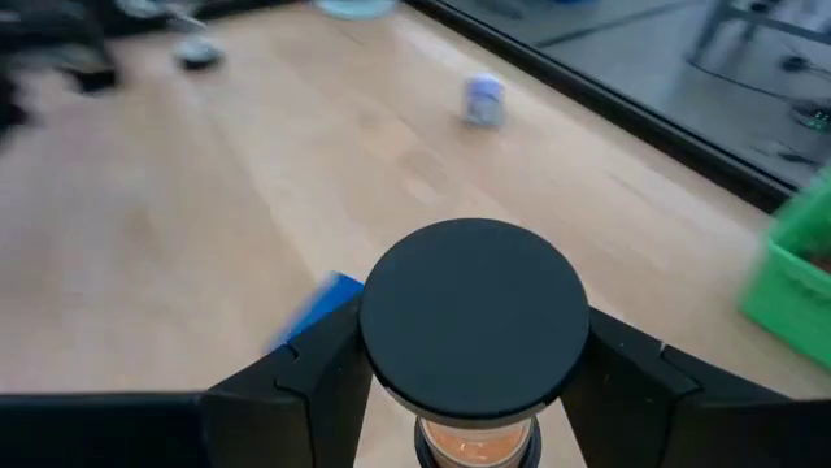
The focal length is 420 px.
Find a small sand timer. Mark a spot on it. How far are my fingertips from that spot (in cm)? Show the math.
Where the fingertips would meet: at (458, 308), depth ≈ 10.9 cm
Small sand timer: at (474, 341), depth ≈ 8.1 cm
Forward = object depth − fingertip depth = 8.1 − 10.9 = -2.8 cm
Right of the fingertips ≈ 0.0 cm
Down from the fingertips ≈ 0.2 cm
Distance = √(forward² + right² + down²) = √((-2.8)² + 0.0² + 0.2²) = 2.8 cm
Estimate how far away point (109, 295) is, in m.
0.26
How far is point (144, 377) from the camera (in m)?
0.22
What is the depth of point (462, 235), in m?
0.10
